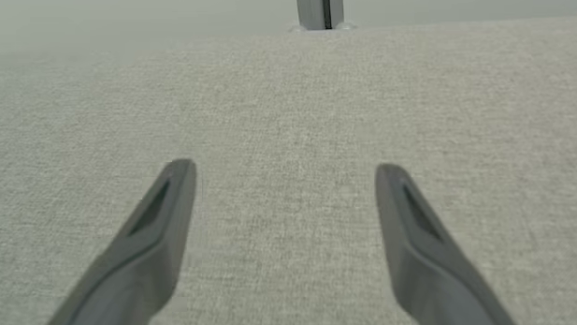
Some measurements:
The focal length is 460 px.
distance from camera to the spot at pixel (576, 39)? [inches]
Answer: About 11 inches from the camera.
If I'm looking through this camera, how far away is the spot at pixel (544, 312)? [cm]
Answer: About 14 centimeters.
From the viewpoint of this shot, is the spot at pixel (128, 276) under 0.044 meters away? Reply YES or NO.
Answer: NO
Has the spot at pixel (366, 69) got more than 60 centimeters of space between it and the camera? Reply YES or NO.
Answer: NO
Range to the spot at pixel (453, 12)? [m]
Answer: About 0.59 meters from the camera.
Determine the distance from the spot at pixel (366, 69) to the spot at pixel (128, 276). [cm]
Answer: Estimated: 23 centimeters.
